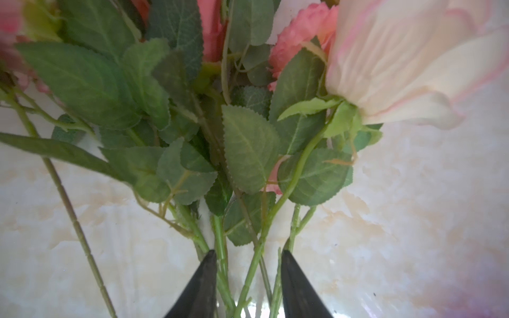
Going from the top of the image toward the bottom, which do you get to later: the pink rose at (x=315, y=20) or the green stem at (x=317, y=138)?
A) the green stem
B) the pink rose
Answer: A
If I nudge the pink rose at (x=315, y=20) horizontally to decrease its separation from the gripper, does it move right or left?
A) left
B) right
Answer: A
